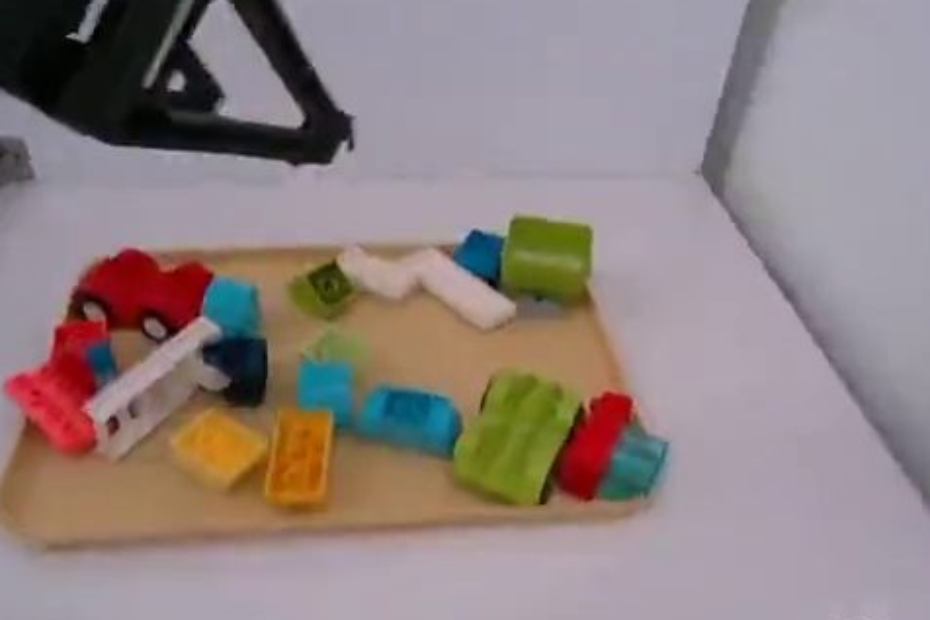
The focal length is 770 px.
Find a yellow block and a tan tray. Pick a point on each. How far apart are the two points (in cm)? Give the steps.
Yellow block: pixel (215, 448), depth ≈ 43.7 cm
Tan tray: pixel (59, 501), depth ≈ 42.9 cm
Difference in the image plane ≈ 9.1 cm
Depth difference = 43.7 - 42.9 = 0.8 cm
Total distance = sqrt(difference in the image plane^2 + depth difference^2) = sqrt(9.1^2 + 0.8^2) = 9.1 cm
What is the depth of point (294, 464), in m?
0.435
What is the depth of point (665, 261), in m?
0.654
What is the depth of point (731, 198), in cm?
75.6
